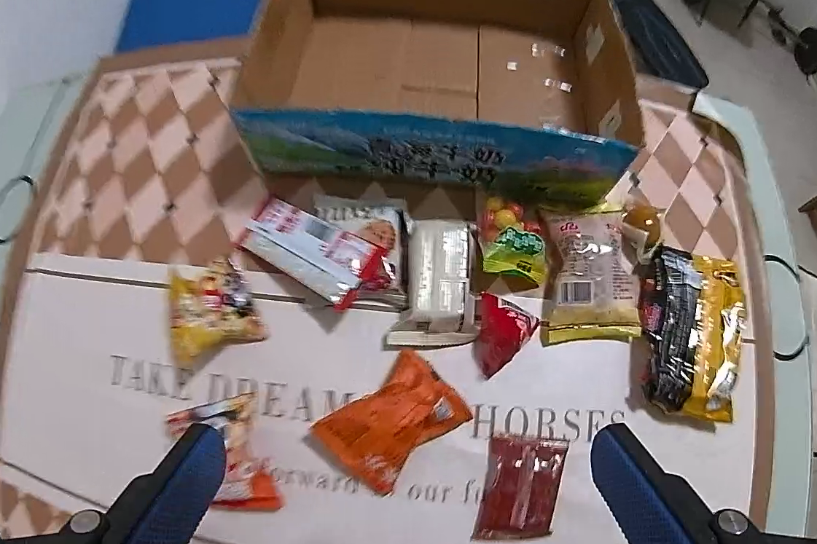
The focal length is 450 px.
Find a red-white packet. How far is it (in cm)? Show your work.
Location: (316, 256)
Opposite edges: (293, 277), (329, 222)
Apparent size = sqrt((329 - 293)^2 + (277 - 222)^2) = 66 px
True size ≈ 5.8 cm
Distance = focal length * true size / apparent size = 450 * 5.8 / 66 = 39.5 cm
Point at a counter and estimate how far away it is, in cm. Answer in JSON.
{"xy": [61, 311], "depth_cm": 38.1}
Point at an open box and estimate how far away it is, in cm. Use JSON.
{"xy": [440, 143], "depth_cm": 35.3}
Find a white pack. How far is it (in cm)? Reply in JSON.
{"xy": [436, 282], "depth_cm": 37.4}
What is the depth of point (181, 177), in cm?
42.7
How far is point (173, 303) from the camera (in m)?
0.35
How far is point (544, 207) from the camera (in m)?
0.41
